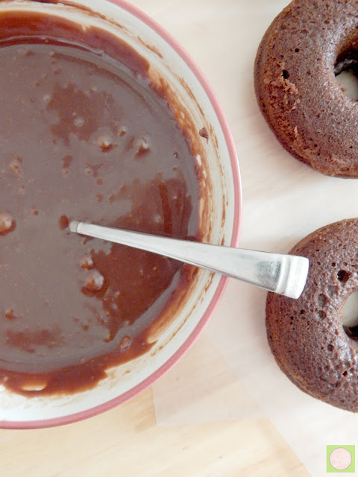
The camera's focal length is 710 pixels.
the metal spoon camera depth - 30.0 cm
